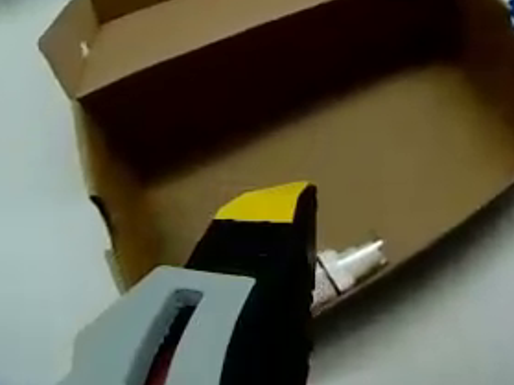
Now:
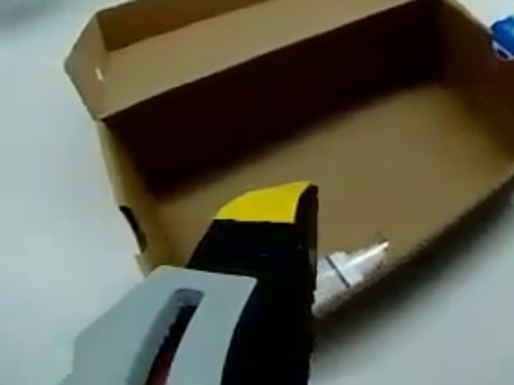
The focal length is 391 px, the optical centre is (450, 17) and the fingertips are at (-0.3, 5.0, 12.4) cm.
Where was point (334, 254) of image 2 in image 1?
[324, 253]
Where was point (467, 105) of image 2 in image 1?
[482, 89]
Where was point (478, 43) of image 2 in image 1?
[495, 19]
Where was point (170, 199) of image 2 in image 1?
[157, 184]
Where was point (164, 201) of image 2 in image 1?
[150, 186]
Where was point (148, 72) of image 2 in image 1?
[132, 47]
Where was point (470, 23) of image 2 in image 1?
out of view
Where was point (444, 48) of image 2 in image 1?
[460, 24]
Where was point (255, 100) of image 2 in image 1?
[248, 77]
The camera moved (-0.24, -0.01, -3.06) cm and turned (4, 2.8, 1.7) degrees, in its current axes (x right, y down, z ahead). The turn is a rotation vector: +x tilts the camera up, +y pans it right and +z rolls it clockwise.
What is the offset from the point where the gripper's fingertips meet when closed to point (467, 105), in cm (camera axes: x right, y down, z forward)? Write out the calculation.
Match in image 1: (482, 89)
Lens distortion: too large to triangulate
Estimated depth: about 35.2 cm
Right of the camera: about 1.5 cm
Down from the camera: about 8.1 cm
Offset = (right, down, depth) - fingertips = (1.5, 8.1, 35.2) - (-0.3, 5.0, 12.4) = (1.8, 3.1, 22.8) cm
Between the fingers? no
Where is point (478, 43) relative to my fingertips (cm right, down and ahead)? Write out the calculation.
Match in image 1: (495, 19)
Lens distortion: small
Without the rotation = (495, 19) rotated by (-4, -2.8, -1.7) degrees = (476, 45)
Disparity in x = 476 - 478 = -2 px, too small to triangulate
Estimated depth: about 32.3 cm
Right of the camera = (x - centre x) * depth / focal length = (478 - 450) * 32.3 / 391 = 2.3 cm
Down from the camera = (y - centre y) * depth / focal length = (43 - 17) * 32.3 / 391 = 2.1 cm
Offset = (right, down, depth) - fingertips = (2.3, 2.1, 32.3) - (-0.3, 5.0, 12.4) = (2.6, -2.9, 19.9) cm
Between the fingers? no
